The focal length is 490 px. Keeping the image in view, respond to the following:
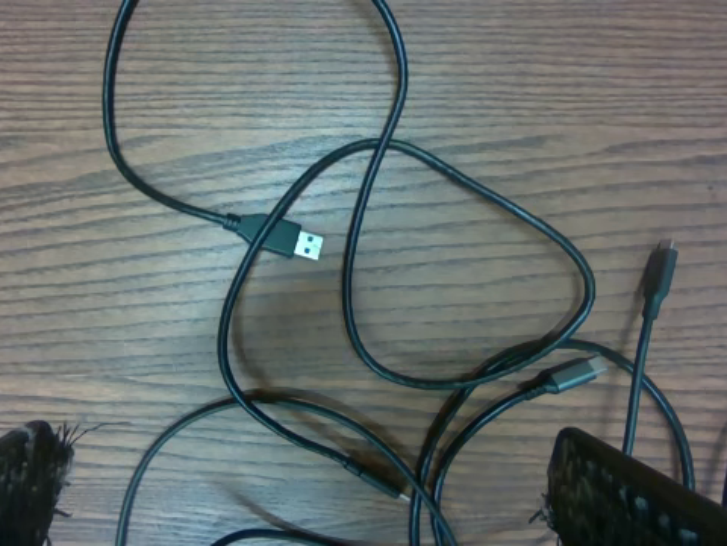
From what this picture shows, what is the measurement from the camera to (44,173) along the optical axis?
8.84 inches

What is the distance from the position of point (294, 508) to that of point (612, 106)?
253 mm

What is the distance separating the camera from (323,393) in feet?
0.80

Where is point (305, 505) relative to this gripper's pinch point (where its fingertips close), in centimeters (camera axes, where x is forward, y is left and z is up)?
(15.2, 2.0, -8.3)

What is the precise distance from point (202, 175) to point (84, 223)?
63 millimetres

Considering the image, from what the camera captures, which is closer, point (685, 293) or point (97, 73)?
point (97, 73)

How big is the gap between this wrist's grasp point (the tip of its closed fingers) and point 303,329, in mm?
148

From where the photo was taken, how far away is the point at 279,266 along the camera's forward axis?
238 millimetres

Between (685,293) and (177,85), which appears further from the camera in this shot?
(685,293)

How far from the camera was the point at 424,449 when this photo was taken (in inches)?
9.81

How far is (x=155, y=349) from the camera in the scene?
23.4 cm

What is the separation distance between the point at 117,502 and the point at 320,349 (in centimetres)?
12.9

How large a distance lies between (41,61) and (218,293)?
0.14 m

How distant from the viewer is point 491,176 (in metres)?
0.25

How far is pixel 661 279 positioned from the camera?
0.803 feet

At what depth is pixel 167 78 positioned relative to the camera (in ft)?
0.75

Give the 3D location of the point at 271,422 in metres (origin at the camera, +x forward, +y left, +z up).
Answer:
(0.234, 0.044, -0.072)

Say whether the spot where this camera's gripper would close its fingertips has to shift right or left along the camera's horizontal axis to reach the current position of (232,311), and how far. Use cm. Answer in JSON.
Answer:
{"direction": "left", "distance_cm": 5.5}

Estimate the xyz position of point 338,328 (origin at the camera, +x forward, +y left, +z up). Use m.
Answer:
(0.243, 0.013, -0.027)

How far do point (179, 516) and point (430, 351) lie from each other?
0.15m

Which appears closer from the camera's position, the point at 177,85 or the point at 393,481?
the point at 177,85

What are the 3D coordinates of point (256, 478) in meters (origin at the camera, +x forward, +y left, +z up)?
(0.243, 0.054, -0.103)

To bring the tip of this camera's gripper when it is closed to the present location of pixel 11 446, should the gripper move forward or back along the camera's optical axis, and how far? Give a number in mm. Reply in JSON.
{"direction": "back", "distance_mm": 22}

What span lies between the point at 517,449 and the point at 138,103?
25.4cm

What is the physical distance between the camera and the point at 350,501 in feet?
0.81
